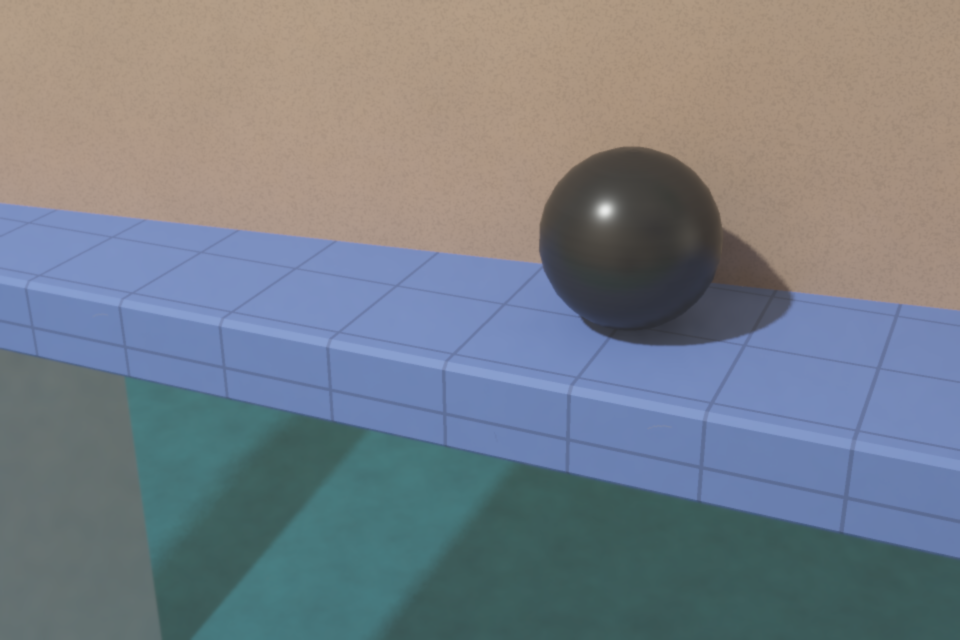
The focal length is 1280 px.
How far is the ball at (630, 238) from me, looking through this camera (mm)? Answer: 368
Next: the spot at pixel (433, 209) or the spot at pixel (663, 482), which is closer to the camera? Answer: spot at pixel (663, 482)
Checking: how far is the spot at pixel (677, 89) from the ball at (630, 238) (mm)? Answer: 71
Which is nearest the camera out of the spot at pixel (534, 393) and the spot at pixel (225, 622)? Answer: spot at pixel (534, 393)
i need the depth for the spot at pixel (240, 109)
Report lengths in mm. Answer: 465
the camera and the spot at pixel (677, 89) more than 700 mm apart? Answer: nope
